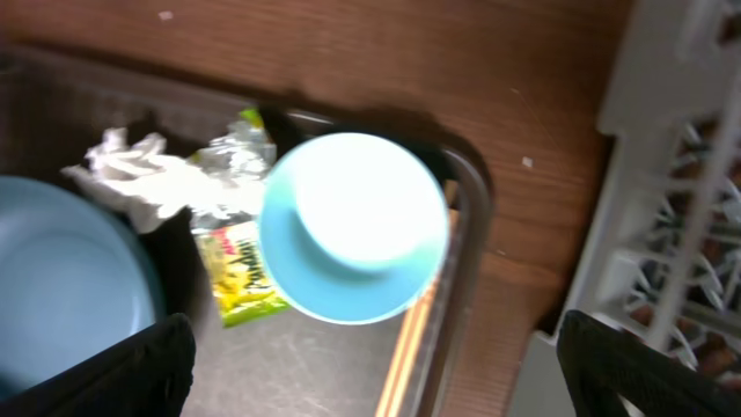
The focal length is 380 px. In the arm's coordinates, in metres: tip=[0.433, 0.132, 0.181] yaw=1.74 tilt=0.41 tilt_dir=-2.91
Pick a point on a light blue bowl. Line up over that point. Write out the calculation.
Light blue bowl: pixel (349, 293)
Where the gripper would land: (374, 250)
Error right in the picture ≈ -0.017 m
Error up in the picture ≈ -0.029 m
Picture right, in the arm's axes = (cos(yaw), sin(yaw)) = (cos(1.74), sin(1.74)) = (-0.168, 0.986)
Picture up, in the arm's axes = (-sin(yaw), cos(yaw)) = (-0.986, -0.168)
Move = error right * picture right + error up * picture up = -0.017 * (-0.168, 0.986) + (-0.029) * (-0.986, -0.168) = (0.031, -0.012) m
Goal = tip + move = (0.433, 0.132) + (0.031, -0.012) = (0.464, 0.120) m
Length of the move = sqrt(0.031^2 + (-0.012)^2) = 0.033 m
Lined up to begin with (within 0.02 m)? 0.033 >= 0.02, so no
